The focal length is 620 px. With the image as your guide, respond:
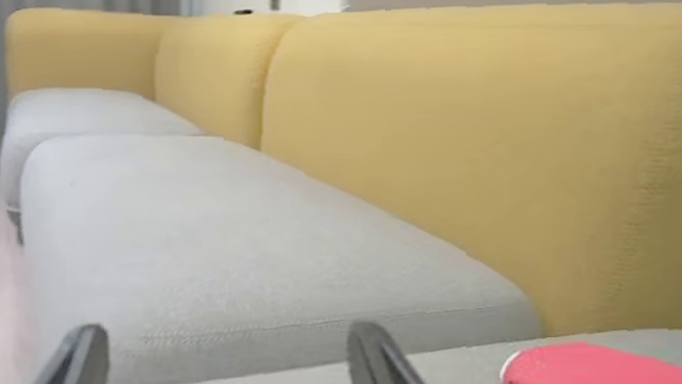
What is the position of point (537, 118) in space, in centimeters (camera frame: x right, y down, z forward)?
(24.8, -9.0, 88.0)

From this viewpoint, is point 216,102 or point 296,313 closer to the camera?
point 296,313

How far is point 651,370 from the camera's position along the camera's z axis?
13.16 inches

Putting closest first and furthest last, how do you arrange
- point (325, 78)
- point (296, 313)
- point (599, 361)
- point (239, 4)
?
point (599, 361), point (296, 313), point (325, 78), point (239, 4)

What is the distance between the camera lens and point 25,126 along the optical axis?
5.470 feet

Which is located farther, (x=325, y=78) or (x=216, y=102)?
(x=216, y=102)

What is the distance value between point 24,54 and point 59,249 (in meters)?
2.084

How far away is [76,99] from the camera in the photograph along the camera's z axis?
2.122m

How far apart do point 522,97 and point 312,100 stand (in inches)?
24.66

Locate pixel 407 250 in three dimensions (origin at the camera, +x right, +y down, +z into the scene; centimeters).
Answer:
(8.4, 7.8, 82.9)

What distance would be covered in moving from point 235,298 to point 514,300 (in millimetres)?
358

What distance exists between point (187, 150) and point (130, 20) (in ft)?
5.292

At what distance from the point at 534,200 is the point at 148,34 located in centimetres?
217.7

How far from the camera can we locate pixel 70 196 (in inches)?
36.66

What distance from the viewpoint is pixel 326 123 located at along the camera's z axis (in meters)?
1.388

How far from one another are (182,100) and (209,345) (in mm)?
1829

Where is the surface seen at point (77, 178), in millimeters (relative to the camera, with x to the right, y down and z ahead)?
(-450, -28, 1023)

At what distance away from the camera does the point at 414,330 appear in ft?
2.244

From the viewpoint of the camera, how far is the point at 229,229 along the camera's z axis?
777 mm

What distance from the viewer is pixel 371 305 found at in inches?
26.64

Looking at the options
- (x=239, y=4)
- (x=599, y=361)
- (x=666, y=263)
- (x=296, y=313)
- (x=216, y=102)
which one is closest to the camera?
(x=599, y=361)

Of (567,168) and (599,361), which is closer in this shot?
(599,361)

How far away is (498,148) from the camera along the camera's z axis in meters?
0.936
